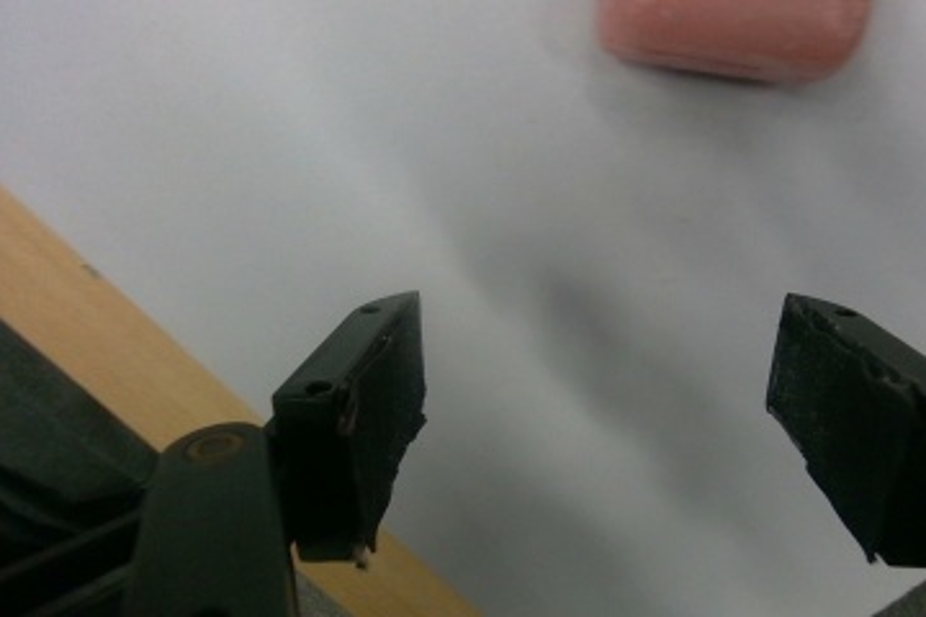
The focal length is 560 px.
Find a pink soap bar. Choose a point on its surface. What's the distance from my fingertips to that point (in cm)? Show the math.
Where the fingertips would meet: at (586, 340), depth ≈ 11.2 cm
Pink soap bar: at (749, 39), depth ≈ 10.8 cm
Ahead = object depth - fingertip depth = 10.8 - 11.2 = -0.4 cm
Right of the fingertips ≈ 3.1 cm
Down from the fingertips ≈ -5.9 cm
Straight-line distance = √(ahead² + right² + down²) = √((-0.4)² + 3.1² + (-5.9)²) = 6.7 cm
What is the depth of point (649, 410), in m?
0.161
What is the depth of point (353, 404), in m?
0.069
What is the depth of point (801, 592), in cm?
17.8
